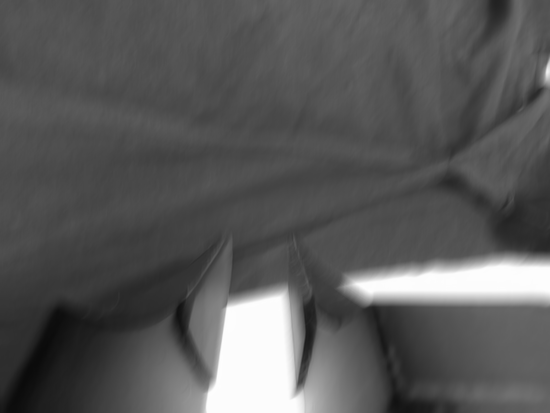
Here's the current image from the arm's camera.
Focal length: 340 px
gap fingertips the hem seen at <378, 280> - 16cm.
